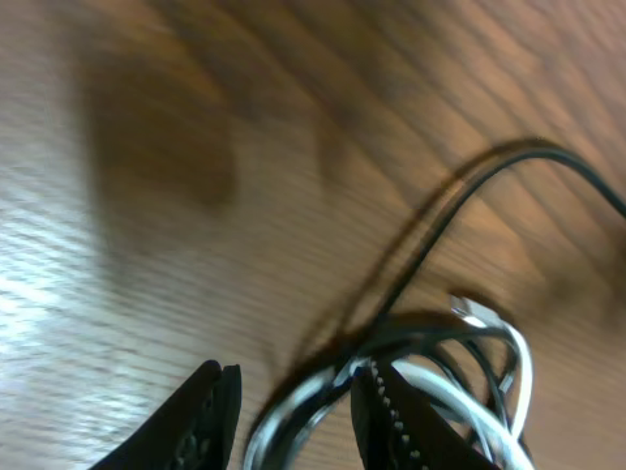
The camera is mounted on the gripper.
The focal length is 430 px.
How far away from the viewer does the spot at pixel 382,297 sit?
about 0.160m
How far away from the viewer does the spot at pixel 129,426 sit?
about 0.138m
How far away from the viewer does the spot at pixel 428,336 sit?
about 0.171m
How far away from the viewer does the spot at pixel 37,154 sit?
about 0.106m
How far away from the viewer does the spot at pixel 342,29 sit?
about 0.125m
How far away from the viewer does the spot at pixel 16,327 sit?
about 0.116m
